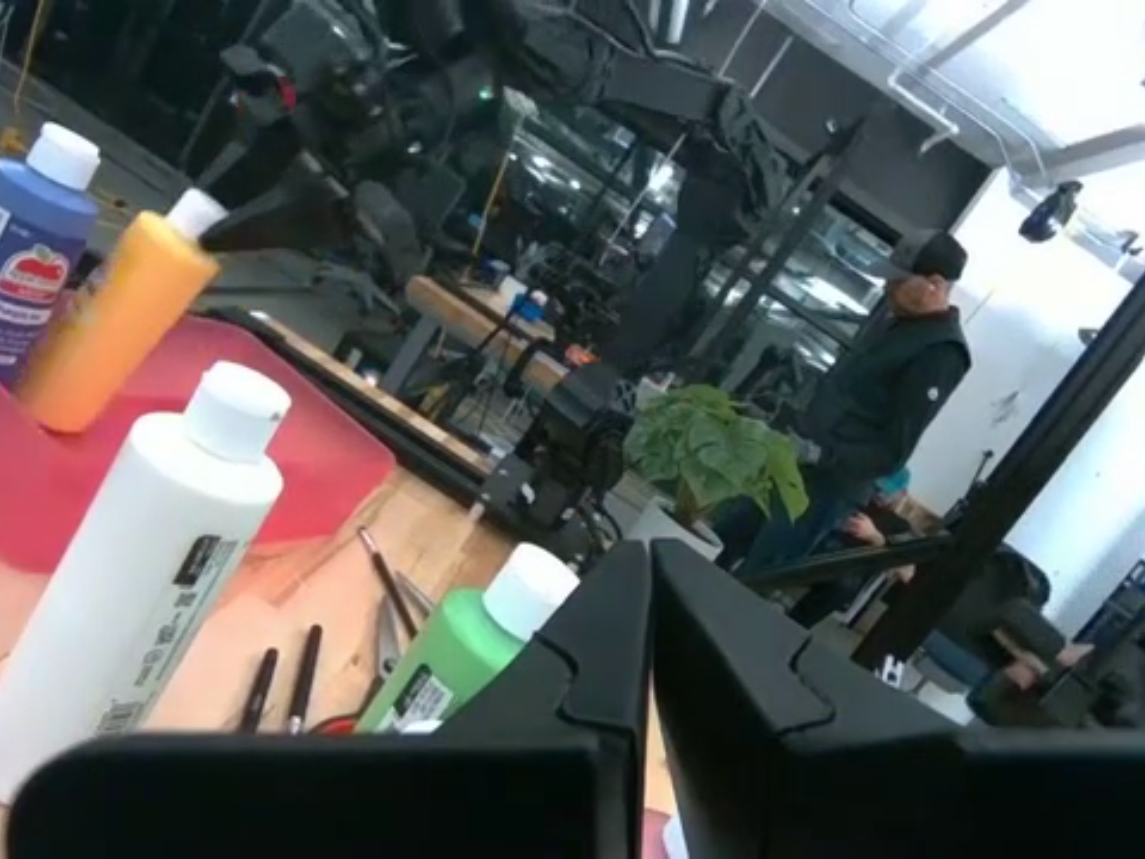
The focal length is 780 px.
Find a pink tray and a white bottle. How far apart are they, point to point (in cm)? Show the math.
Pink tray: pixel (17, 476), depth ≈ 33.6 cm
White bottle: pixel (192, 485), depth ≈ 23.4 cm
Difference in the image plane ≈ 13.0 cm
Depth difference = 33.6 - 23.4 = 10.2 cm
Straight-line distance = sqrt(difference in the image plane^2 + depth difference^2) = sqrt(13.0^2 + 10.2^2) = 16.5 cm
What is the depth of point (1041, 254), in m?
4.430
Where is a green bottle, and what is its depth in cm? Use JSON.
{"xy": [483, 621], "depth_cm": 25.5}
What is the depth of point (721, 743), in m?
0.072
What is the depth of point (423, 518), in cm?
67.7
